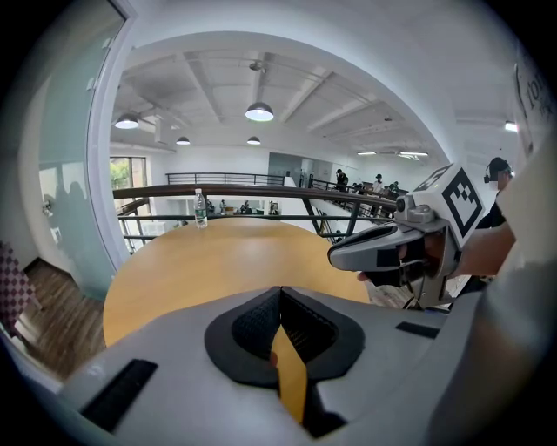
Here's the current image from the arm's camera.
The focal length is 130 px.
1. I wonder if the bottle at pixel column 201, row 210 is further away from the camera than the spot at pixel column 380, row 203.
No
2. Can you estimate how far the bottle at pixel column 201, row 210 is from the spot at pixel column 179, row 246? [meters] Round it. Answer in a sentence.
The estimated distance from the bottle at pixel column 201, row 210 to the spot at pixel column 179, row 246 is 0.25 meters.
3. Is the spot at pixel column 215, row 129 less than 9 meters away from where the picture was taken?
Yes
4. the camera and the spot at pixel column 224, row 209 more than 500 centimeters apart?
Yes
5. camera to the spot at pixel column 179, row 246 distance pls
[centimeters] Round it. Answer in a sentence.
The depth of the spot at pixel column 179, row 246 is 51 centimeters.
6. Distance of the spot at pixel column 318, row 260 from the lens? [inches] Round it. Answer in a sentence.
The range from the camera to the spot at pixel column 318, row 260 is 21 inches.
